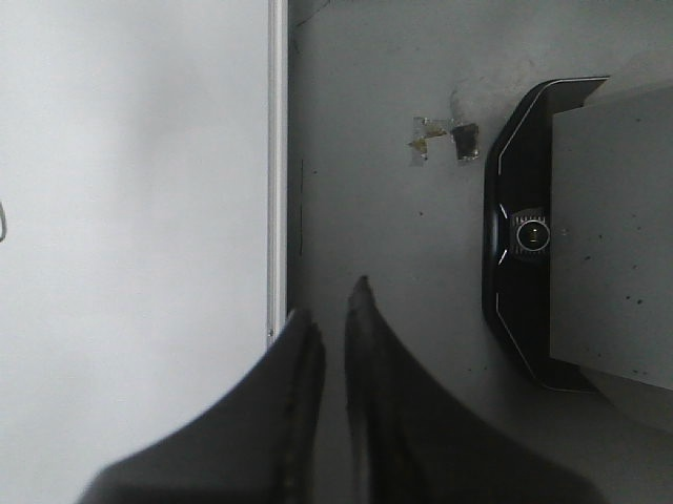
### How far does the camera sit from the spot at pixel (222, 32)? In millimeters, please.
356 mm.

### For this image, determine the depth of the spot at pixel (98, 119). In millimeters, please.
300 mm.

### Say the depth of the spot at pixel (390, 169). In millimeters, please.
1031 mm.

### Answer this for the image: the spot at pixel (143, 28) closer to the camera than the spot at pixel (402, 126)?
Yes.

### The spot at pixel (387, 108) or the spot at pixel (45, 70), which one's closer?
The spot at pixel (45, 70).

